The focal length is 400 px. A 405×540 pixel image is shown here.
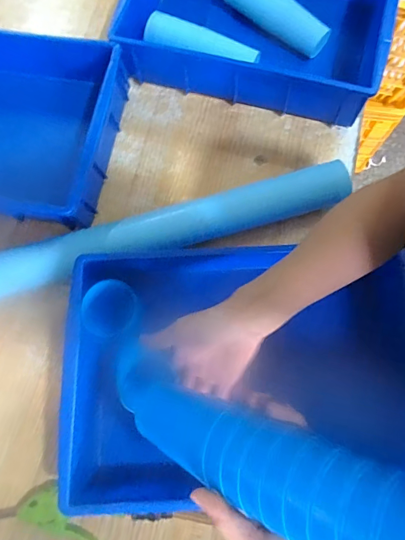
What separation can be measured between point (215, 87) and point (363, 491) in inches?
22.00

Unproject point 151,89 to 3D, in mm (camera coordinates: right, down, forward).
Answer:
(-87, -310, 639)

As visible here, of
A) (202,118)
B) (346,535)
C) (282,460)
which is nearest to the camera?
(346,535)

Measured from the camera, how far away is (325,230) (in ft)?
1.316

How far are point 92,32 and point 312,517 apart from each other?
0.728 metres

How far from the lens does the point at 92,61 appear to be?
22.67 inches

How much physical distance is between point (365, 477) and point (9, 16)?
0.845m

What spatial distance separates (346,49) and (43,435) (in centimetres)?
71.6

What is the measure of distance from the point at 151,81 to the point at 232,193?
10.18 inches

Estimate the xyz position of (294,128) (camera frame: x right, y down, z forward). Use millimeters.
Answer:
(151, -236, 621)

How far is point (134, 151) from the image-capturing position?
626 mm

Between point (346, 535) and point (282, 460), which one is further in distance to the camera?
point (282, 460)

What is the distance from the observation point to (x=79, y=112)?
0.617 metres

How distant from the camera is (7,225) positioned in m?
0.603

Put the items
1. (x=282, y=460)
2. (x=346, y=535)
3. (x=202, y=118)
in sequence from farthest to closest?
(x=202, y=118), (x=282, y=460), (x=346, y=535)

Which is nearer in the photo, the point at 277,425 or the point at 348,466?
the point at 348,466

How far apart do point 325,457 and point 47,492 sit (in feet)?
1.304

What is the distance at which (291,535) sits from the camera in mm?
266

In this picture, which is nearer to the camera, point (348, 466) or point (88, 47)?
point (348, 466)

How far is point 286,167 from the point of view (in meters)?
0.609

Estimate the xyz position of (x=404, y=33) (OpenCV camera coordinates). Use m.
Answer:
(0.431, -0.508, 0.774)

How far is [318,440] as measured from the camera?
27.7 cm

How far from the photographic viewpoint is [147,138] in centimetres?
62.8
